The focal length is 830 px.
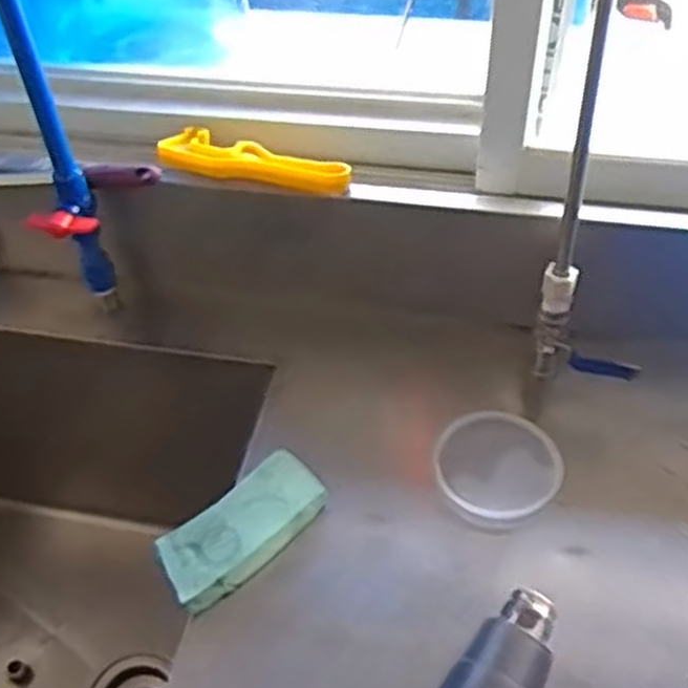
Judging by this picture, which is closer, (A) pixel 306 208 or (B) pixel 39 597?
(A) pixel 306 208

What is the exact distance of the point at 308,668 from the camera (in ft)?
2.071

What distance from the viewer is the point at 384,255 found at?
0.809 metres

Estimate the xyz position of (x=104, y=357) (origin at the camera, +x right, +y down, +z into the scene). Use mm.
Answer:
(-368, 20, 1276)

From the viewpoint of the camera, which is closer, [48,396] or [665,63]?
[48,396]

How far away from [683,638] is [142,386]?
93.2cm

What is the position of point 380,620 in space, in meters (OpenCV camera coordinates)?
(0.028, 0.214, 0.652)

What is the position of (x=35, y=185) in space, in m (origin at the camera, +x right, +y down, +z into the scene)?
(-0.313, -0.161, 0.837)

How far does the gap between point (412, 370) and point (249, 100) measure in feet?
1.035

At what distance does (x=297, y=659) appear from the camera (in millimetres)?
636

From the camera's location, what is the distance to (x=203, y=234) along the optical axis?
0.808 meters

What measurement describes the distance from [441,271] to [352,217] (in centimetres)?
10.0

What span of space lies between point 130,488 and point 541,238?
0.918 metres

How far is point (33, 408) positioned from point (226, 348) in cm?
52.1

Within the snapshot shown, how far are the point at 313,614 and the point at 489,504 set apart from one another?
0.574 ft

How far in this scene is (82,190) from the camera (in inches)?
30.00

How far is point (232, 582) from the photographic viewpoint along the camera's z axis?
66.4 centimetres

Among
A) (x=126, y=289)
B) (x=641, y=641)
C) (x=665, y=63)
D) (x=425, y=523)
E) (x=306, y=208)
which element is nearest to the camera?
(x=641, y=641)

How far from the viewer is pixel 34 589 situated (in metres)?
1.198

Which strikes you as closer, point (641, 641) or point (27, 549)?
point (641, 641)

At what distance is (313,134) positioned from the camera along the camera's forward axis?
853 millimetres

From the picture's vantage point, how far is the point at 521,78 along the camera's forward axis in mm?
704

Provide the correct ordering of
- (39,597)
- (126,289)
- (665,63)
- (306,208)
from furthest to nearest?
(665,63) → (39,597) → (126,289) → (306,208)
